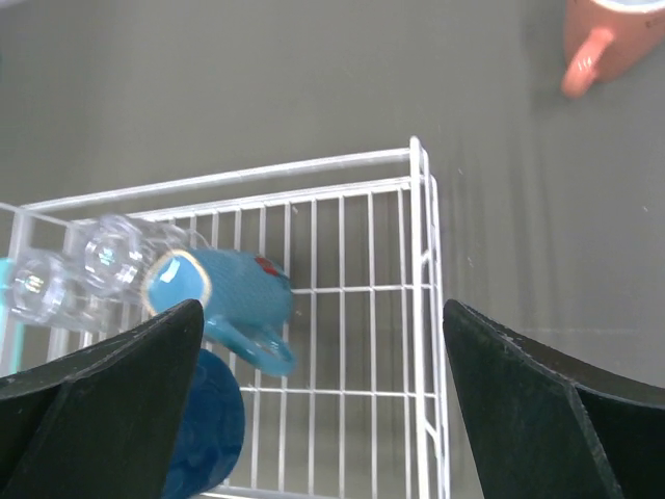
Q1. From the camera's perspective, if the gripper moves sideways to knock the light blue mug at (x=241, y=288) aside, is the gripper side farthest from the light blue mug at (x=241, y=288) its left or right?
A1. right

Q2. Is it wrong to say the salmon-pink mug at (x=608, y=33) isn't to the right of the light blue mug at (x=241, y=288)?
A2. yes

